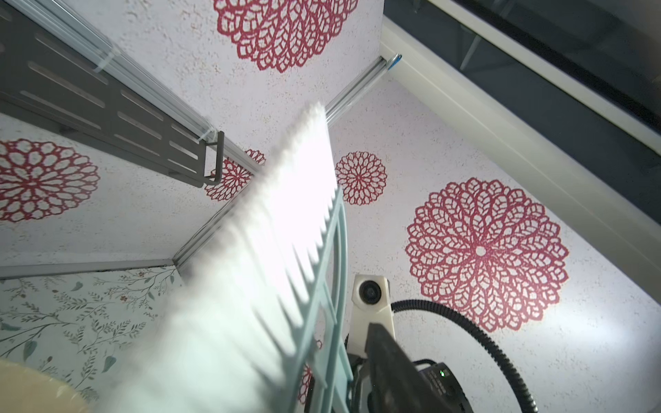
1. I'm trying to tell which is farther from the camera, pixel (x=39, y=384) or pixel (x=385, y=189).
It's pixel (x=385, y=189).
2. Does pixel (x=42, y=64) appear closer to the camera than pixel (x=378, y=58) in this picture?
Yes
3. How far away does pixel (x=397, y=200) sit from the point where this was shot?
Roughly 72.7 cm from the viewpoint.
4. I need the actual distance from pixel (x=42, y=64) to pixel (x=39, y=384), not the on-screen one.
Close to 29.4 cm.
